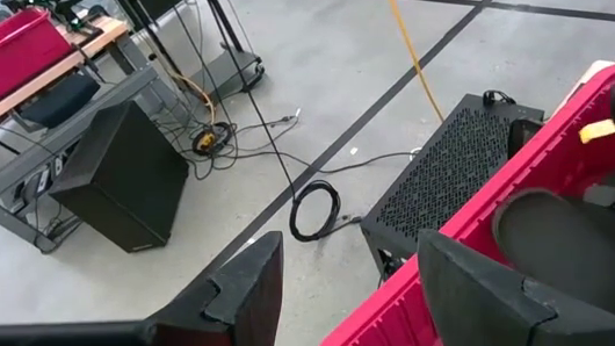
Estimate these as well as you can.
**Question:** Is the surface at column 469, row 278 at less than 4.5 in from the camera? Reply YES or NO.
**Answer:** YES

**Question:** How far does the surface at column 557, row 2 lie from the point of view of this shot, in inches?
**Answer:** 91.0 in

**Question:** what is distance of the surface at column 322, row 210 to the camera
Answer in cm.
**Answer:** 190.9 cm

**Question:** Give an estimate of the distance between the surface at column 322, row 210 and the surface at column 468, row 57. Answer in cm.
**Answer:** 131.9 cm

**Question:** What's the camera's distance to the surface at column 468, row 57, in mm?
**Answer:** 2257 mm

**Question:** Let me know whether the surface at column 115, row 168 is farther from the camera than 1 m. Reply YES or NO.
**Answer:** YES

